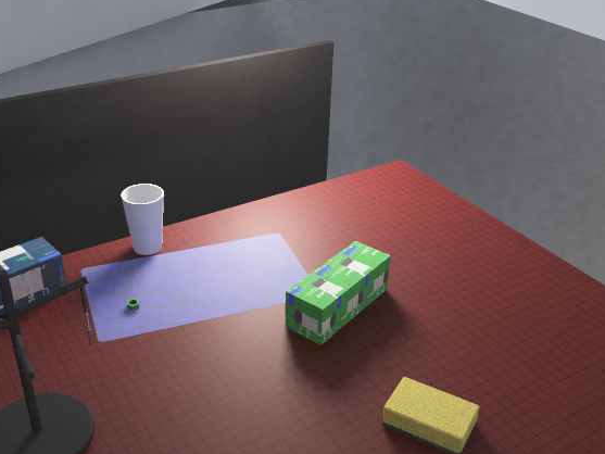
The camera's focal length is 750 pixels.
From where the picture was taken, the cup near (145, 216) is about 1305 millimeters away.
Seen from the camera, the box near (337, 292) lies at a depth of 1160 millimeters.
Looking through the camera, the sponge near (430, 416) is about 992 millimeters away.
